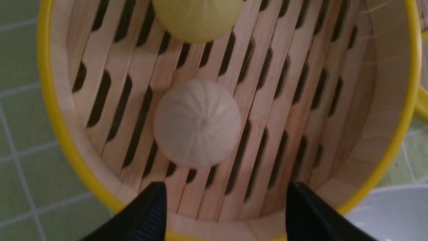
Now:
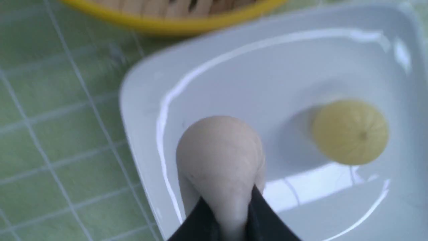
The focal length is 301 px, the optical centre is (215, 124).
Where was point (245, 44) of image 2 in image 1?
hidden
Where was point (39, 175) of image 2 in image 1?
out of view
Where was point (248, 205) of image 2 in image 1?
on the gripper
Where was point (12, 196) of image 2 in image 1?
out of view
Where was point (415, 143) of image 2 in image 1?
out of view
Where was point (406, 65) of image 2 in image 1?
out of view
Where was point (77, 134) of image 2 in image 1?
out of view
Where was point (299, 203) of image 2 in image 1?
out of view
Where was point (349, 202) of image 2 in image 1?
out of view
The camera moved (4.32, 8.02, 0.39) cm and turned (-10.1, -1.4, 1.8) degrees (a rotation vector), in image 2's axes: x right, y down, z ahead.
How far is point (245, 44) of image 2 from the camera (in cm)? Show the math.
In image 1: hidden, so can't triangulate
Depth by eye ≈ 24.8 cm
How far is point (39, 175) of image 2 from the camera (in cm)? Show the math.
In image 1: out of view, so can't triangulate
Depth by eye ≈ 24.1 cm
